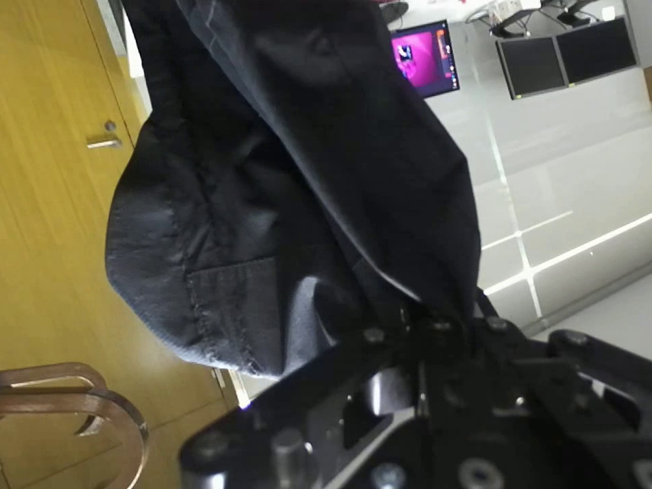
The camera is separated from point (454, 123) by 2898 millimetres.
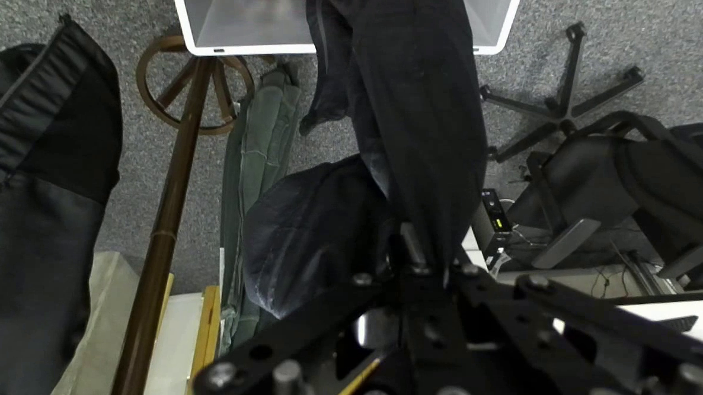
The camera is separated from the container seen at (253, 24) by 829 millimetres.
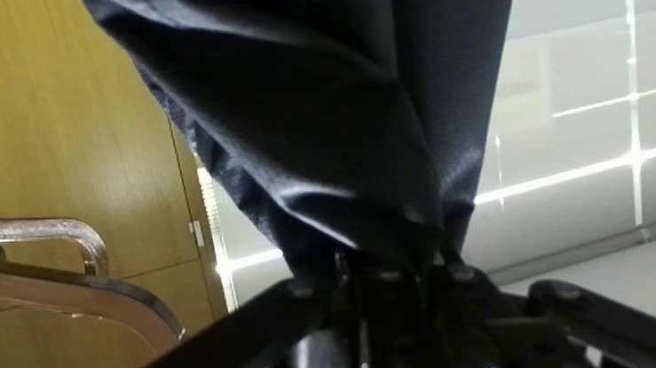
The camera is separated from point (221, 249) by 2322 millimetres.
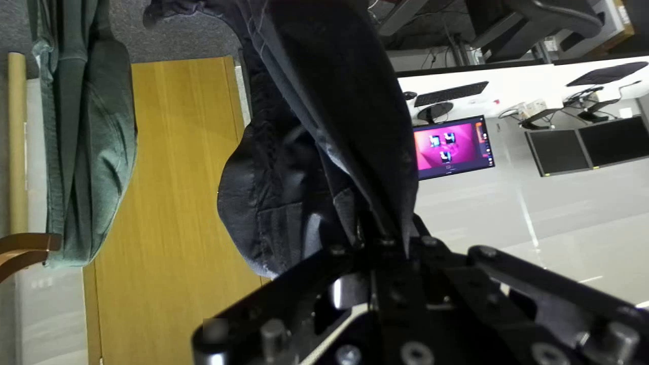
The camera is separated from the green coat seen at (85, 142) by 491 millimetres.
